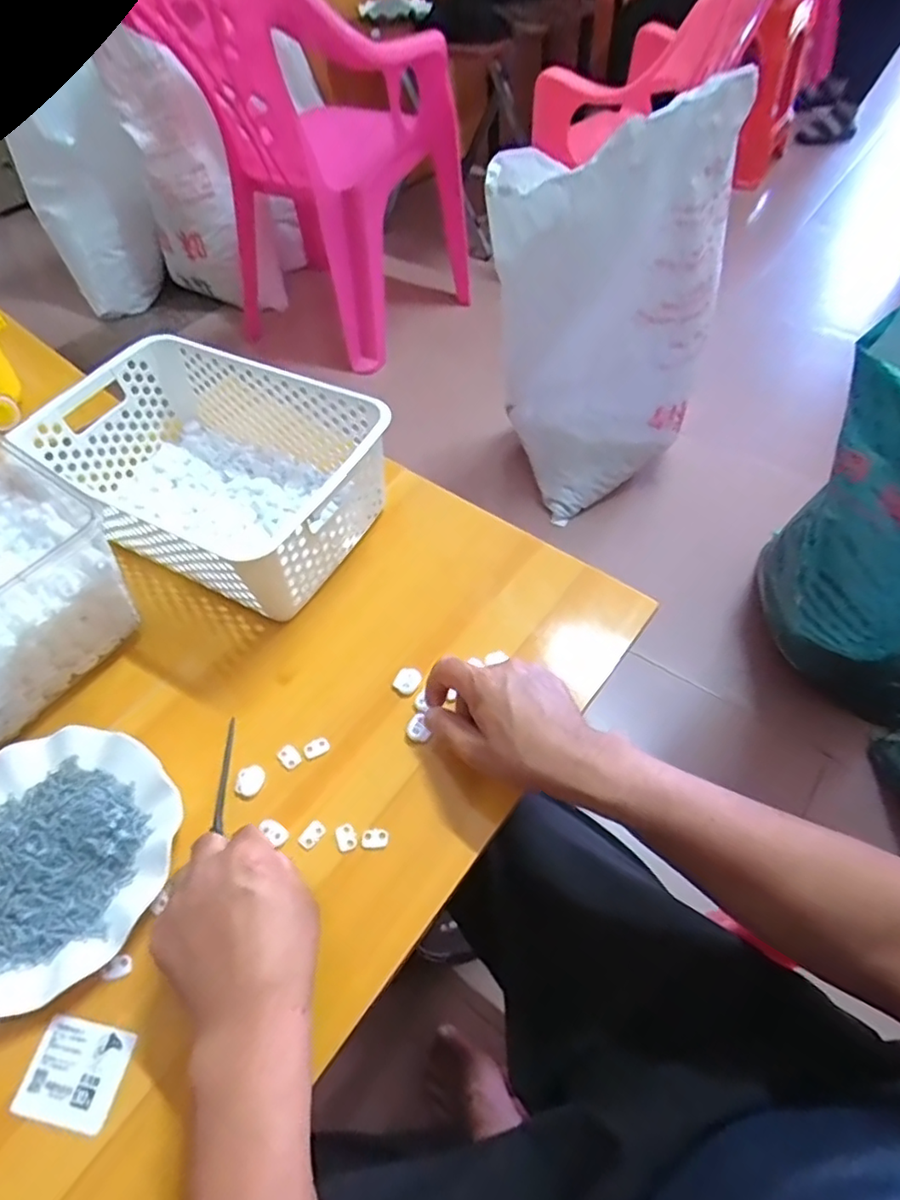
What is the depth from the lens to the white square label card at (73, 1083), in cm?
38.0
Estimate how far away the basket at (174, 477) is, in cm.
60.8
